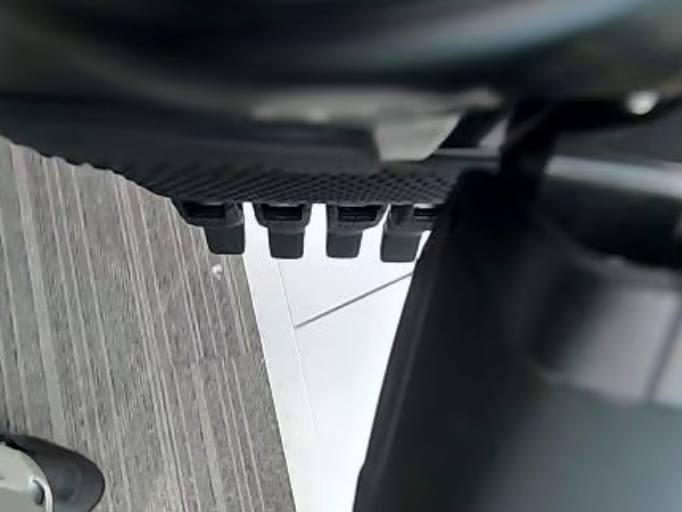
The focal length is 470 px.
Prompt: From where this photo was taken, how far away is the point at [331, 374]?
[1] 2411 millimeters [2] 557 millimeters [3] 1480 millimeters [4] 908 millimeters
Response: [2] 557 millimeters

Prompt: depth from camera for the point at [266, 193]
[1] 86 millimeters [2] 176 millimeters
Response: [1] 86 millimeters

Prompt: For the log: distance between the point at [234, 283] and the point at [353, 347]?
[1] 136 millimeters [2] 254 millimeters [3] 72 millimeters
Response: [2] 254 millimeters

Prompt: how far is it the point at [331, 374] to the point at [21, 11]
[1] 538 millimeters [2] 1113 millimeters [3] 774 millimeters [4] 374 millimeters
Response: [1] 538 millimeters

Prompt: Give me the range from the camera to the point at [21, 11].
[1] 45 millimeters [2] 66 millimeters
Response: [1] 45 millimeters

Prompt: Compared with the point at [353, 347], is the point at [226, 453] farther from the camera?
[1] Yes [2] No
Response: [1] Yes

